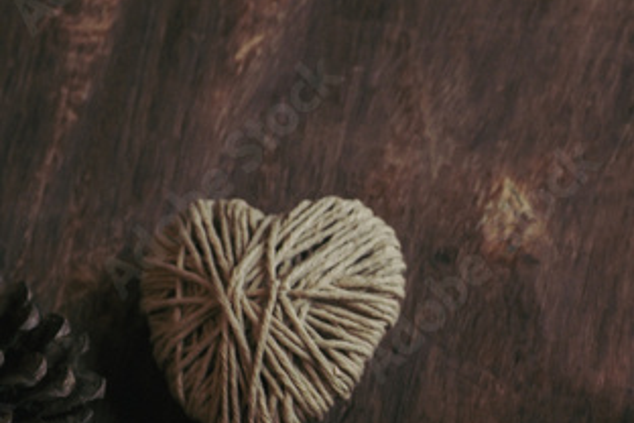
1. Please estimate how far point column 506, row 39 lies from the jute yarn heart at column 269, row 312.
11.6 cm.
2. Where along the depth axis is the jute yarn heart at column 269, row 312, counting from the camera?
52.7 cm.
3. camera to point column 506, row 39 distance pls
58.6 cm.
4. How far does point column 334, row 68 lie from the point of view of this shot?
58.5 cm.
5. How far is point column 334, row 68 located from point column 206, row 377?
10.4 cm.
